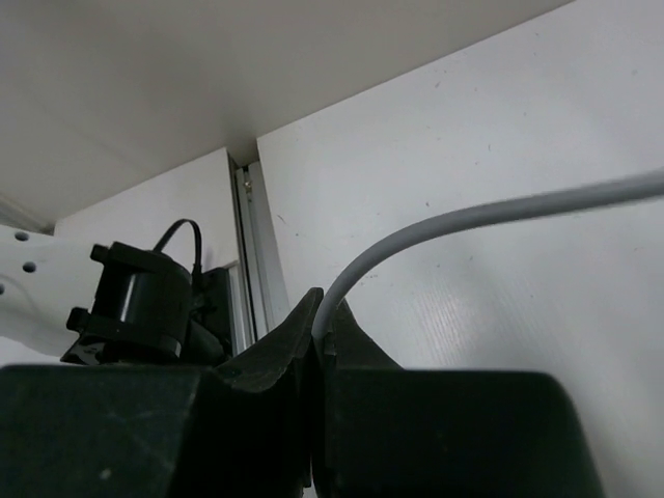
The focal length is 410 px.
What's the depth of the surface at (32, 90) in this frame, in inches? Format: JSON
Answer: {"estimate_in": 16.7}
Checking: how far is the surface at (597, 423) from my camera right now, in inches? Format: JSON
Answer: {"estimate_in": 10.6}
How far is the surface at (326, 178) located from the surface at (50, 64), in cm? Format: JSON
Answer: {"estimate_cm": 30.5}
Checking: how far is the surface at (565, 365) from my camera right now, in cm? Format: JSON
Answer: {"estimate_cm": 29.3}
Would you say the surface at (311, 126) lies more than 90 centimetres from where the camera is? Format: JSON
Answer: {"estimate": false}
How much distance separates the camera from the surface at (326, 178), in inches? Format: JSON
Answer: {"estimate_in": 18.5}
